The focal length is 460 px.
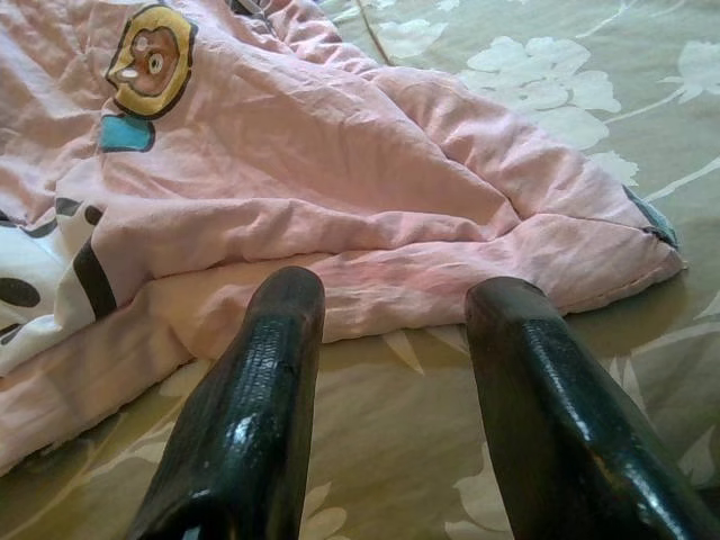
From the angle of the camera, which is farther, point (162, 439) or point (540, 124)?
point (540, 124)

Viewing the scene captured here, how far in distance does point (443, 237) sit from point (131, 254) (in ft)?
0.49

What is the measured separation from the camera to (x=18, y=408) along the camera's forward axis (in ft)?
0.68

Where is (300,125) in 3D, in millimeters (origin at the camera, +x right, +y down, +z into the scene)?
(-33, -80, 247)

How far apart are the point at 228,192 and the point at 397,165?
95 millimetres

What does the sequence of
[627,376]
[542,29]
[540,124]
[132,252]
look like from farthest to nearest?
[542,29] → [540,124] → [132,252] → [627,376]

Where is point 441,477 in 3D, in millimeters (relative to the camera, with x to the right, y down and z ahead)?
(36, 92, 198)

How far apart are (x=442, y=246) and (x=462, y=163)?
5.0 cm

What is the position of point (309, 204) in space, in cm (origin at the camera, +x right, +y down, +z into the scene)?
(-2.6, -3.3, 22.3)

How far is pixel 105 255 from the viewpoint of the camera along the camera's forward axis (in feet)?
0.68

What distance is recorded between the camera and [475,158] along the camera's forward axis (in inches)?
8.95

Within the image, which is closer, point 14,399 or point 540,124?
point 14,399

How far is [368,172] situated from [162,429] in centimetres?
16.3

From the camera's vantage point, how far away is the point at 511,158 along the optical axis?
22.1cm

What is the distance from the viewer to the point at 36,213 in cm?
27.0

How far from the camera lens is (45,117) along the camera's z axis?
302mm

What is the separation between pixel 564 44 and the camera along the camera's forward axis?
29.0cm

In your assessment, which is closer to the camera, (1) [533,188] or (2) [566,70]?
(1) [533,188]

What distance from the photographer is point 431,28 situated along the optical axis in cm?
33.3

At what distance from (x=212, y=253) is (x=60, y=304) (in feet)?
0.24

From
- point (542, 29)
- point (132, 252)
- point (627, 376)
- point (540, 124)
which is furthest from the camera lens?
point (542, 29)

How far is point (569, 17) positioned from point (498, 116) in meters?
0.13

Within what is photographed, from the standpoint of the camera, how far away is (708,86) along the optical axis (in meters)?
0.25
